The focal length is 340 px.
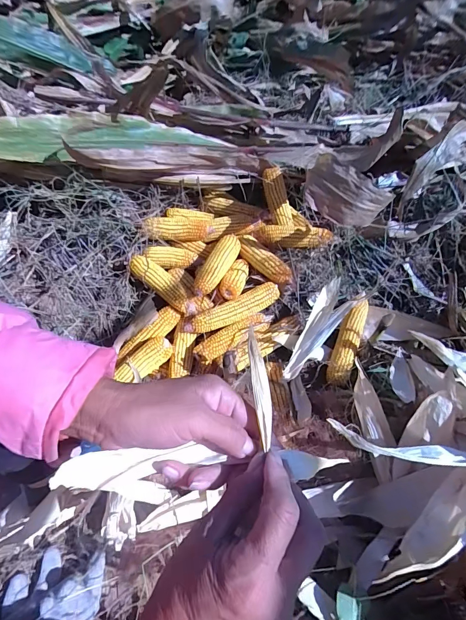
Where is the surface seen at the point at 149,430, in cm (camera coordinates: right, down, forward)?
(-5.2, 7.5, 21.1)

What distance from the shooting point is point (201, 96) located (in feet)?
3.706

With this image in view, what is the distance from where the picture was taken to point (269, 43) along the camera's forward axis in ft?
3.752

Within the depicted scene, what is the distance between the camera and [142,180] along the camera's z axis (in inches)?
31.47

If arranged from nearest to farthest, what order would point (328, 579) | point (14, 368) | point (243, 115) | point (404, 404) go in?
1. point (14, 368)
2. point (328, 579)
3. point (404, 404)
4. point (243, 115)

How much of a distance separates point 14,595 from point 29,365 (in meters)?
0.523

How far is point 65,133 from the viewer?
0.723 metres

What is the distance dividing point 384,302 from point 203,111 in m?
0.654

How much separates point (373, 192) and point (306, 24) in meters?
1.034

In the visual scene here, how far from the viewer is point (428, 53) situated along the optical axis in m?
1.258

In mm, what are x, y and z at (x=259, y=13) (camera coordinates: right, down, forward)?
(98, -1092, 1242)

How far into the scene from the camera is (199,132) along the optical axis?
90.3 centimetres

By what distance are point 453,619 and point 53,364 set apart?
2.071 feet

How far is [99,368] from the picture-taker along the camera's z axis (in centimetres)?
22.9

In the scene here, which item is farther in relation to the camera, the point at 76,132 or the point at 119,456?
the point at 76,132

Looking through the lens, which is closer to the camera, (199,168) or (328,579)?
(328,579)

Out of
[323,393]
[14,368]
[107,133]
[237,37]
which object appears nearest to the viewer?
[14,368]

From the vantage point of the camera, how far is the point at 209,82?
1.052 m

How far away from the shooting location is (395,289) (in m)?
0.824

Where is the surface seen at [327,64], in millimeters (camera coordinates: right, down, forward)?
(333, -864, 1190)

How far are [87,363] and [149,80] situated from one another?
27.37 inches

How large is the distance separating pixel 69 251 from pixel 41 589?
2.039ft

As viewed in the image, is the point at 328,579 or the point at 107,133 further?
the point at 107,133
